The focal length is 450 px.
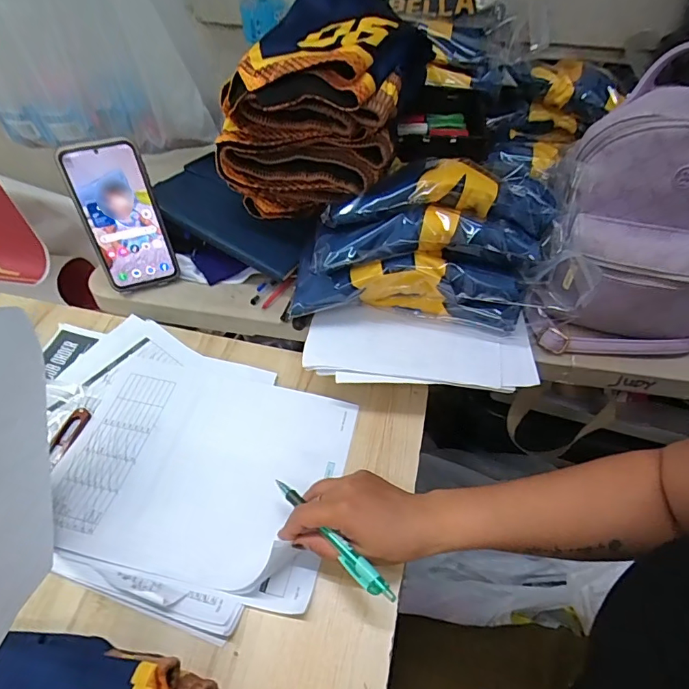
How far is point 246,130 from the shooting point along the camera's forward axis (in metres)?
0.492

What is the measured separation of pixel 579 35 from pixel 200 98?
71.5 centimetres

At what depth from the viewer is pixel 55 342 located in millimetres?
559

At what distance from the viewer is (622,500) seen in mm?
352

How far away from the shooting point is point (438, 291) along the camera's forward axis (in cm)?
49.3

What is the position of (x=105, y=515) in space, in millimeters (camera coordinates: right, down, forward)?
(-226, 162, 430)

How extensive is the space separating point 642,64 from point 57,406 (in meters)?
1.011

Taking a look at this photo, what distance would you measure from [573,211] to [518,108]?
0.328m

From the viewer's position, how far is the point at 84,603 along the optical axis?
392 millimetres

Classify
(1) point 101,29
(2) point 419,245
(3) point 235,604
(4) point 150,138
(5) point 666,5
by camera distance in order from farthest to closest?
(5) point 666,5
(4) point 150,138
(1) point 101,29
(2) point 419,245
(3) point 235,604

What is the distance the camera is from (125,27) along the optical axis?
52.8 centimetres

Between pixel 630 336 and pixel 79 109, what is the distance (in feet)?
2.378

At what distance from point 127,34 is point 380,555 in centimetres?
61.6

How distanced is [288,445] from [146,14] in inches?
19.63

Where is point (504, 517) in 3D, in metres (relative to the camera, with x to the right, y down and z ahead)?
(0.134, 0.145, 0.372)

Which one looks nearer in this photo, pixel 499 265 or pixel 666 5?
pixel 499 265

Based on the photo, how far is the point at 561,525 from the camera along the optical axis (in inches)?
14.25

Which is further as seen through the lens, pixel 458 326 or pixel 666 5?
pixel 666 5

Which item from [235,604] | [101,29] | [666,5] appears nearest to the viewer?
[235,604]

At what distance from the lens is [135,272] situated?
22.36 inches

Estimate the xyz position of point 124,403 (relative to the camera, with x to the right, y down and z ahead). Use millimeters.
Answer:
(-244, 66, 511)

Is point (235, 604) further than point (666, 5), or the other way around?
point (666, 5)

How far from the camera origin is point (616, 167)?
0.417 meters
